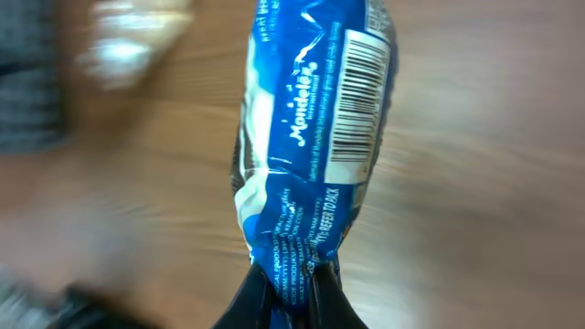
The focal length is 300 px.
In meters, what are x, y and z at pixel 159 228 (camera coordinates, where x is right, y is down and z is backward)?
(-0.213, 0.106, -0.482)

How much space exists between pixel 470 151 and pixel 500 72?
7.9 centimetres

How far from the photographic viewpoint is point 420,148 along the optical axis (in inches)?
12.36

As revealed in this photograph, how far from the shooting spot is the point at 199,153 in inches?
17.22

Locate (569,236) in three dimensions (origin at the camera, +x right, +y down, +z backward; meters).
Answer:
(0.254, 0.066, -0.267)

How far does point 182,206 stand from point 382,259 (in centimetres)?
30.1

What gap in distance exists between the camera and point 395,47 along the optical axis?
318 millimetres

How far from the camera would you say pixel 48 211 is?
0.615 metres

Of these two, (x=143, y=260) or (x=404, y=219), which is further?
(x=143, y=260)

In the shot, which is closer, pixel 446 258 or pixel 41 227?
pixel 446 258

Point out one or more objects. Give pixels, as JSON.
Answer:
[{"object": "barcode", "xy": [361, 101]}]

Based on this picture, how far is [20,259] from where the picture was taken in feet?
2.207

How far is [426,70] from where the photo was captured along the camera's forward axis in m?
0.307

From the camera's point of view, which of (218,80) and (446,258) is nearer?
(446,258)

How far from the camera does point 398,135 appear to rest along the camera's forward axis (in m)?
0.322

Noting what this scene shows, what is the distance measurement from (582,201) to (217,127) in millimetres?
407

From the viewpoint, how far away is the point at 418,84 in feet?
1.021

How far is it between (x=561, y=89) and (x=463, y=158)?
9.8 cm
